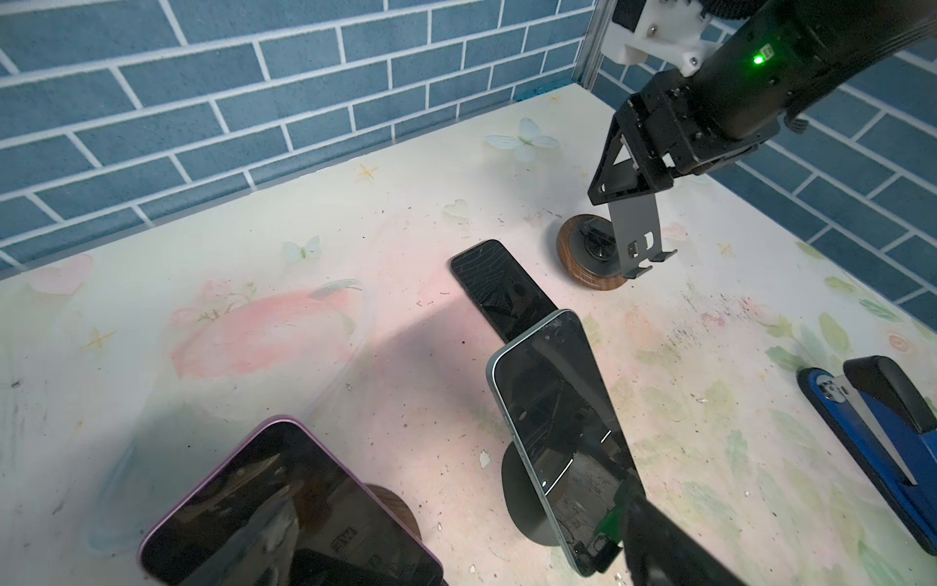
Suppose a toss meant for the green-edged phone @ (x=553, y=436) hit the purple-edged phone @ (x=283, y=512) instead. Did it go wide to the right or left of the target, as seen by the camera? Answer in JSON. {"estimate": "left"}
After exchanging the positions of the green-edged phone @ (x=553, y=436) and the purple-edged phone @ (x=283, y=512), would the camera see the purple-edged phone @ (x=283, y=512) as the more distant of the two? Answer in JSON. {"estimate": "yes"}
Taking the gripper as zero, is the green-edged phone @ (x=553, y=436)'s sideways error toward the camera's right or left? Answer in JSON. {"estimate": "right"}
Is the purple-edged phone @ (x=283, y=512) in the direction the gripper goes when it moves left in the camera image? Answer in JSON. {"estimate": "yes"}
